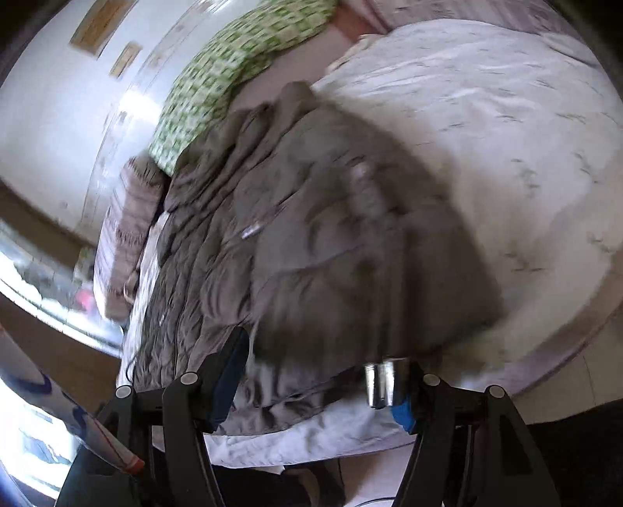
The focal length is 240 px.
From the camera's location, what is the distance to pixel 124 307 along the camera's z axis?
891mm

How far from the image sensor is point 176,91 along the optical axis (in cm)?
48.8

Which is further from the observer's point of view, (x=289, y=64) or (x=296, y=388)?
(x=289, y=64)

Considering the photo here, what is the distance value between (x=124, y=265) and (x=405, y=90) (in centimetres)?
109.7

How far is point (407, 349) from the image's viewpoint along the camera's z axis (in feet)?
0.278

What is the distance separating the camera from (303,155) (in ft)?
0.699

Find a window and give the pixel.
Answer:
[35, 296]

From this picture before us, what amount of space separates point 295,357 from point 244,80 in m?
0.706

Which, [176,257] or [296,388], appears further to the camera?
[176,257]

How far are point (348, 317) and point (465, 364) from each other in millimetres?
62

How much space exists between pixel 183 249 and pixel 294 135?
0.292 m

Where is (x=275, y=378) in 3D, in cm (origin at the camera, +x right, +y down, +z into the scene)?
(-1.6, 5.3, 10.8)

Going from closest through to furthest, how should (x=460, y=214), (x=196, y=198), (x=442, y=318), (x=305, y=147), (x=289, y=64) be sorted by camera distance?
(x=442, y=318) → (x=460, y=214) → (x=305, y=147) → (x=196, y=198) → (x=289, y=64)

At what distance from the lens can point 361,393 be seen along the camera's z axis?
0.111 m

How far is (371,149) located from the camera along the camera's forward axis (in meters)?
0.150

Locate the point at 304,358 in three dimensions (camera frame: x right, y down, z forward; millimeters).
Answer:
(-2, 40, 101)

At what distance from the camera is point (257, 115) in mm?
325

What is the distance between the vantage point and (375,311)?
9.3 cm
